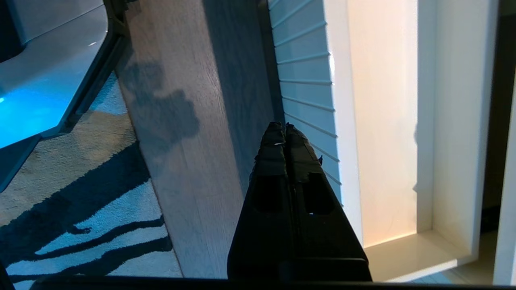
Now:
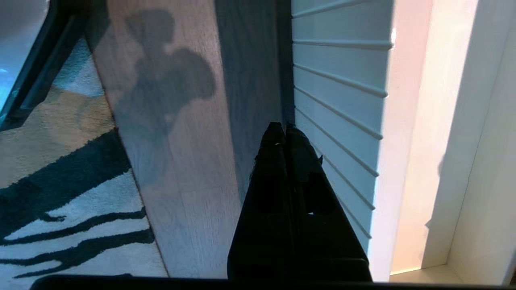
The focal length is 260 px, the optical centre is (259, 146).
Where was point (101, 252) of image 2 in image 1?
[123, 263]
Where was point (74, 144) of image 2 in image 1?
[101, 158]
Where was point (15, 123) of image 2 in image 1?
[68, 127]
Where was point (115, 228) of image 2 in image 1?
[137, 237]
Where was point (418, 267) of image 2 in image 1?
[414, 231]
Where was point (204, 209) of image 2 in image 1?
[217, 214]
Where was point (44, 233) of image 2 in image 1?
[71, 246]
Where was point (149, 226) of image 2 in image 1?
[167, 234]
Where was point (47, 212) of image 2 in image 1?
[75, 225]
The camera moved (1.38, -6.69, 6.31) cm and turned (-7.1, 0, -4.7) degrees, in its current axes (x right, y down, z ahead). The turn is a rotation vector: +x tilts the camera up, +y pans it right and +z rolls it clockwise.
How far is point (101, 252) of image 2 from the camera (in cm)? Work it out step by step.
In image 1: (123, 263)
Lens distortion: small
With the camera's turn undone = (123, 263) rotated by (7.1, 0, 4.7) degrees = (121, 215)
Disparity in y = 215 - 252 = -37 px
Pixels from centre = 215 - 146 = 69 px
Depth = (focal length · move down - pixels from centre · move ahead) / disparity = (260 · (-6.69) - 69 · 6.31) / (-37) = (-1739.4 - 435.39) / (-37) = -2174.79 / (-37) = 58.8 cm
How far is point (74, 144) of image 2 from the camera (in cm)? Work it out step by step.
In image 1: (101, 158)
Lens distortion: small
With the camera's turn undone = (101, 158) rotated by (7.1, 0, 4.7) degrees = (101, 113)
Disparity in y = 113 - 144 = -31 px
Pixels from centre = 113 - 146 = -33 px
Depth = (focal length · move down - pixels from centre · move ahead) / disparity = (260 · (-6.69) - (-33) · 6.31) / (-31) = (-1739.4 - (-208.23)) / (-31) = -1531.17 / (-31) = 49.4 cm
